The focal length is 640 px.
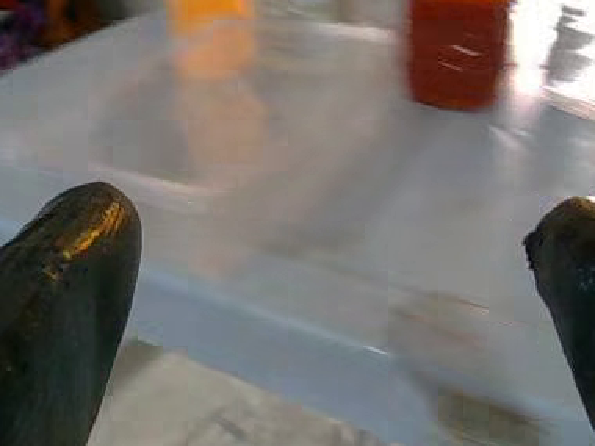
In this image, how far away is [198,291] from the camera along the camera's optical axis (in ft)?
0.782

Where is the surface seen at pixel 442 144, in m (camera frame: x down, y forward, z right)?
(-0.039, 0.313, 0.071)

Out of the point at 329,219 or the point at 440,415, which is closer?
the point at 440,415

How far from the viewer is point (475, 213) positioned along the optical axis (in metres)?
0.260

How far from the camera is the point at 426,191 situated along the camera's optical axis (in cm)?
27.7

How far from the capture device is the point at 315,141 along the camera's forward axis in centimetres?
32.4

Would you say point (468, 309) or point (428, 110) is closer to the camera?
point (468, 309)

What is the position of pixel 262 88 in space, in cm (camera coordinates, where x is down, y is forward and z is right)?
(-8.3, 38.8, -2.2)

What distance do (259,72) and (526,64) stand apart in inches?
6.51

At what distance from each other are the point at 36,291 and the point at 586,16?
0.319 m

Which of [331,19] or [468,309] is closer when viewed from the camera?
[468,309]

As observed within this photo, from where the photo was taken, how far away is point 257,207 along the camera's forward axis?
0.909 feet

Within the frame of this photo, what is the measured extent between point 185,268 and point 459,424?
0.113m

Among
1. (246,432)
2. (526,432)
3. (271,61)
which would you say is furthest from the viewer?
(246,432)

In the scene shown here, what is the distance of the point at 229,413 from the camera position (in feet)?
3.560

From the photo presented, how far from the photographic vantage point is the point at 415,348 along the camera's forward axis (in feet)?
0.667

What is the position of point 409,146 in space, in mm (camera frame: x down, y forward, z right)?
(-38, 314, 55)

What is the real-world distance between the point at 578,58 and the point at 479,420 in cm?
21.1

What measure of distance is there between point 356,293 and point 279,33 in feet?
0.737

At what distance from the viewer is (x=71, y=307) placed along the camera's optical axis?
0.073 meters

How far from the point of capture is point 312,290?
0.756 feet

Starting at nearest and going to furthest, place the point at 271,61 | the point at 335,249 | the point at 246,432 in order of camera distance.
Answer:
the point at 335,249 → the point at 271,61 → the point at 246,432

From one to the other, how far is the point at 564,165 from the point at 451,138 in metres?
0.055
